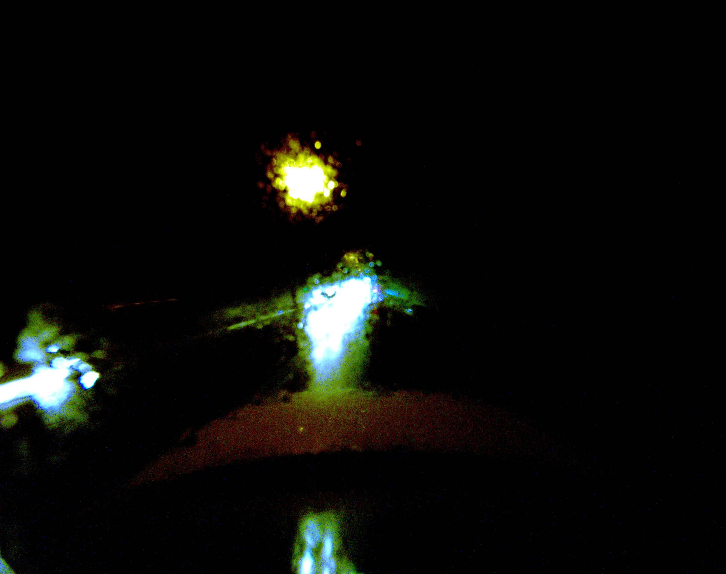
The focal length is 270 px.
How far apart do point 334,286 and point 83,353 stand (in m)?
19.0

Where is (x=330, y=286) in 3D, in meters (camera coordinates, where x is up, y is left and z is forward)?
(-0.06, 3.05, 21.71)

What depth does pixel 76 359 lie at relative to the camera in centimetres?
261

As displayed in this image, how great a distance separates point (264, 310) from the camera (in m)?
16.8

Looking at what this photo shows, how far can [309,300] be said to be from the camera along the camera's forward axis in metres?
21.3

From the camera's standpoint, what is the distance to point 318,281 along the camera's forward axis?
70.7 ft

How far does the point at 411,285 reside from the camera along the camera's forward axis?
24.6 m

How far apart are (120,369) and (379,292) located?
37.2 meters

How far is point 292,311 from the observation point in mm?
17520

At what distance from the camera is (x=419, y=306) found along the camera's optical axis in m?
18.2

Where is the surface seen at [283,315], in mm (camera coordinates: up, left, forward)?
(-1699, 4801, 15424)

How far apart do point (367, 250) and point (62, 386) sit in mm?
25544

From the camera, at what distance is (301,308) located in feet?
65.3

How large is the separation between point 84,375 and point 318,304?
18825 mm

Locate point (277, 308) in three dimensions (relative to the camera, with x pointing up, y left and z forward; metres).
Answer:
(-1.57, 6.26, 18.89)

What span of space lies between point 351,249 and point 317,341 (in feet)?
58.3

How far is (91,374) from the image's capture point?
259cm
